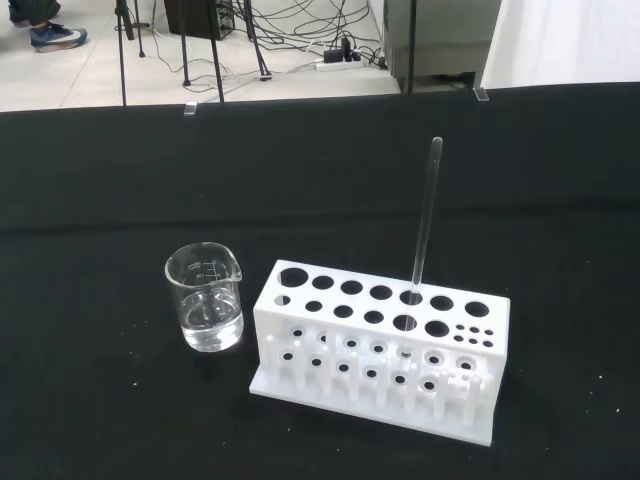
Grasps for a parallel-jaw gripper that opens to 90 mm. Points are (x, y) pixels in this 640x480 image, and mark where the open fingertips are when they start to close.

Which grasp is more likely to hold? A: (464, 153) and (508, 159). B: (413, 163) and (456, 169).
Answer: B

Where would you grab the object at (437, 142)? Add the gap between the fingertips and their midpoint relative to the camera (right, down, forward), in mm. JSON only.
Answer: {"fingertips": [[416, 164], [451, 167]], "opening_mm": 29, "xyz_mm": [93, -63, 513]}

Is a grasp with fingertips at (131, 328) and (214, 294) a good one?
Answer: No

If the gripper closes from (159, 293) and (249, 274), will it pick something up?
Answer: Yes

